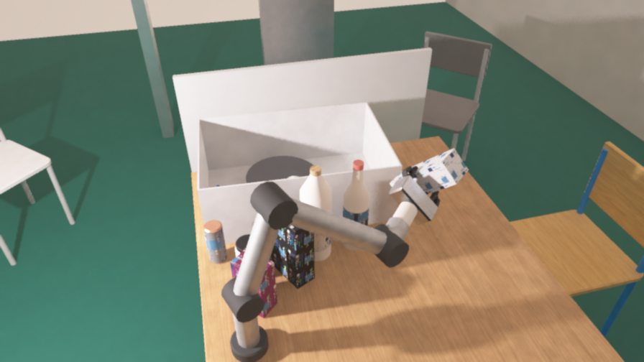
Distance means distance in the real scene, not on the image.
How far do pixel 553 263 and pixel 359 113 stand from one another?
1068 mm

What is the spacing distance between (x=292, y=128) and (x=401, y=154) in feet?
1.441

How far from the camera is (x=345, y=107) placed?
5.798 ft

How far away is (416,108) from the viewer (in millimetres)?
2121

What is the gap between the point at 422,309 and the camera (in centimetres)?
132.1

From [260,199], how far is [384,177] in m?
0.580

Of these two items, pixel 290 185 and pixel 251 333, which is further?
pixel 290 185

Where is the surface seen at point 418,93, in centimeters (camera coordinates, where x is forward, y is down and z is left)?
(207.9, -37.0, -40.9)

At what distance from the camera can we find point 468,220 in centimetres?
160.1

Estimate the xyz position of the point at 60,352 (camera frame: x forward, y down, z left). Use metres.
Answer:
(2.264, 0.790, 1.204)

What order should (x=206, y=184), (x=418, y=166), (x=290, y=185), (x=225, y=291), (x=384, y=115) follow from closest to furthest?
(x=225, y=291) < (x=418, y=166) < (x=290, y=185) < (x=206, y=184) < (x=384, y=115)

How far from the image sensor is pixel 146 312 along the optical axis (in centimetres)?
243.8

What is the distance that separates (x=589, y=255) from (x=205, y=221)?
1647 millimetres

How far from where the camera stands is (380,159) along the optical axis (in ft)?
5.487

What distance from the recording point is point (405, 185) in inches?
47.61

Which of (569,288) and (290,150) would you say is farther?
(569,288)

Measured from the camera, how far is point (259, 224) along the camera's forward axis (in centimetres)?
101.1

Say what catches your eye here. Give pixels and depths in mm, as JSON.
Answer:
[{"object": "bottle", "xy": [356, 198], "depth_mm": 1379}, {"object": "can", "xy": [215, 241], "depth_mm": 1393}, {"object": "box", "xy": [438, 172], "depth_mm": 1224}]
